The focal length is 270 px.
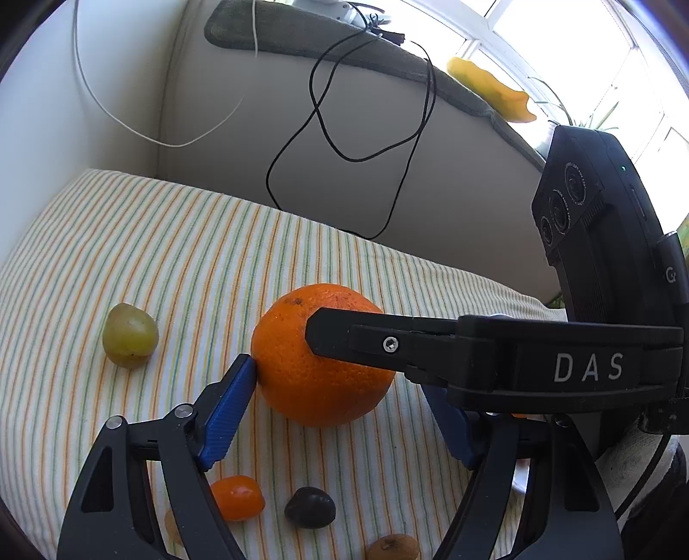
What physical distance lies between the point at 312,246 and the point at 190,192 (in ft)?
0.389

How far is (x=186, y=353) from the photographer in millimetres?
126

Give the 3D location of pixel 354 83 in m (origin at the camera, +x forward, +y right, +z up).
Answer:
(0.274, 0.019, 0.265)

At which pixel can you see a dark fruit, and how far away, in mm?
[310,508], 91 mm

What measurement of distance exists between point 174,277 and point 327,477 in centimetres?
15.2

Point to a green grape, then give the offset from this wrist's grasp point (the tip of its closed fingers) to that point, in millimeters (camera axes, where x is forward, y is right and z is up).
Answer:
[128, 335], offset (-35, -101, 11)

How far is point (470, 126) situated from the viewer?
319 mm

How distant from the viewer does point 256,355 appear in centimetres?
11.1

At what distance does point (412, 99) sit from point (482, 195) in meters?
0.229

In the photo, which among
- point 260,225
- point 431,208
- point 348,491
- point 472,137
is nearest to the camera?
point 348,491

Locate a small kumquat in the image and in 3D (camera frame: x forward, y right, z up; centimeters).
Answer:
[237, 497], at (8.2, -4.5, -9.3)

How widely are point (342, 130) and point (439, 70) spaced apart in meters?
0.175

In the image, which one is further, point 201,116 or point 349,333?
point 201,116

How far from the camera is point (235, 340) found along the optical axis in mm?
144

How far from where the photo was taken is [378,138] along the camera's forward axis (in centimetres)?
34.0

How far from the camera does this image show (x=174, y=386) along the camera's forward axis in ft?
0.370

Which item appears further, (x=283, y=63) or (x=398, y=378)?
(x=283, y=63)

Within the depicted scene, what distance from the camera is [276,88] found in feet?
0.895

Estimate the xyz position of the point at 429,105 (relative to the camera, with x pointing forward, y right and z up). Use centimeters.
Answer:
(29.5, 12.7, 25.4)

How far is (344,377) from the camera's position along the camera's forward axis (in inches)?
3.99
